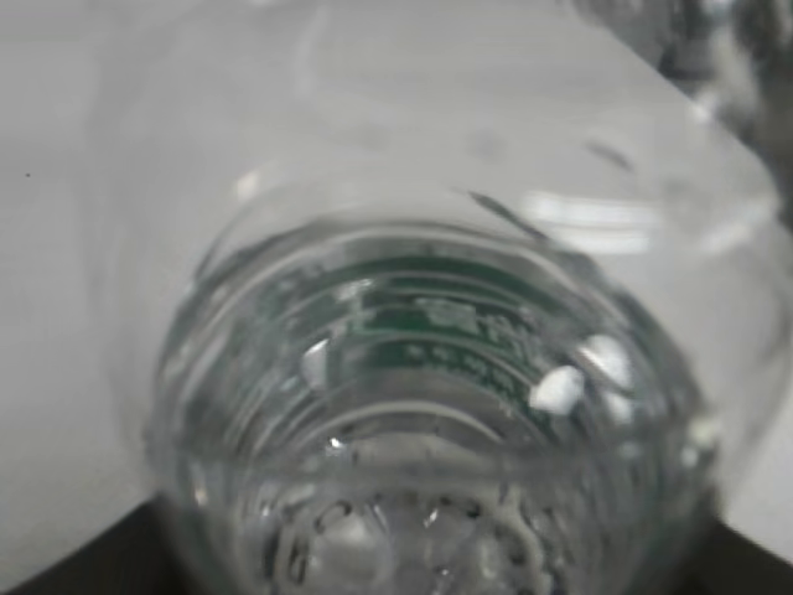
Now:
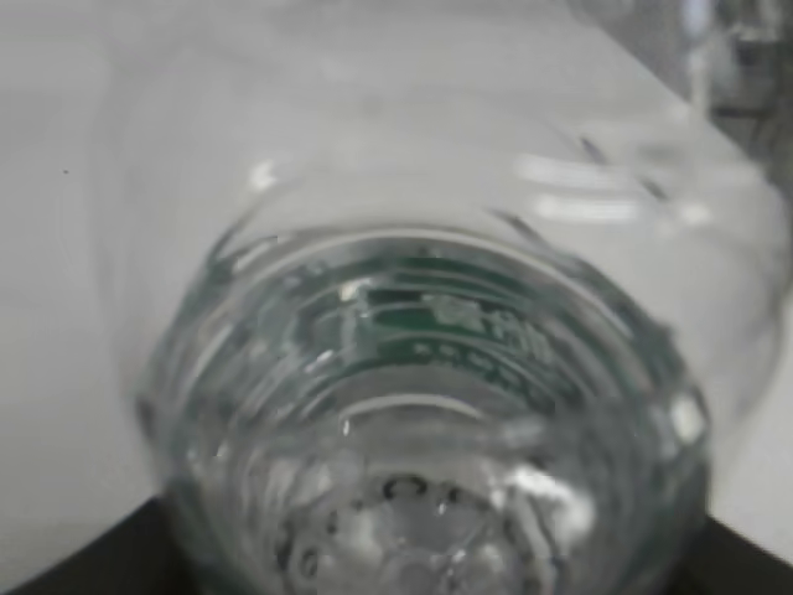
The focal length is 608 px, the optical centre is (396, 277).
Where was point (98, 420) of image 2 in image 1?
[82, 425]
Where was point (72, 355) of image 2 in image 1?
[50, 359]
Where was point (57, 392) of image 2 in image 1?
[38, 398]
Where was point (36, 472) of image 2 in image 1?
[22, 482]
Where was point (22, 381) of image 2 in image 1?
[1, 389]
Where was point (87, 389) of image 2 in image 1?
[68, 394]
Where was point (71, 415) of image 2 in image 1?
[53, 421]
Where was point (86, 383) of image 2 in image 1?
[66, 387]
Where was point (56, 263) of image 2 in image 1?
[27, 266]
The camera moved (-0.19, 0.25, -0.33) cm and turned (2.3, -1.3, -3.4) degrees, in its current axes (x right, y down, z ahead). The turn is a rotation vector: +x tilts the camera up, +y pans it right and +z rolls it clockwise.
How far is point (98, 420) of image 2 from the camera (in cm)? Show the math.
Same point in image 1: (82, 425)
Lens distortion: small
Without the rotation = (82, 425) rotated by (-2.3, 1.3, 3.4) degrees = (87, 431)
Parallax in x = 87 − 98 = -11 px
Pixels from centre = 87 − 396 = -309 px
Depth = (focal length × move right − pixels from centre × move ahead) / parallax = (608 × (-0.19) − (-309) × (-0.33)) / (-11) = (-115.52 − 101.97) / (-11) = -217.49 / (-11) = 19.8 cm
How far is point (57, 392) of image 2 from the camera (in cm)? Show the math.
Same point in image 1: (38, 398)
Lens distortion: small
Without the rotation = (38, 398) rotated by (-2.3, 1.3, 3.4) degrees = (46, 401)
Parallax in x = 46 − 57 = -11 px
Pixels from centre = 46 − 396 = -350 px
Depth = (focal length × move right − pixels from centre × move ahead) / parallax = (608 × (-0.19) − (-350) × (-0.33)) / (-11) = (-115.52 − 115.5) / (-11) = -231.02 / (-11) = 21.0 cm
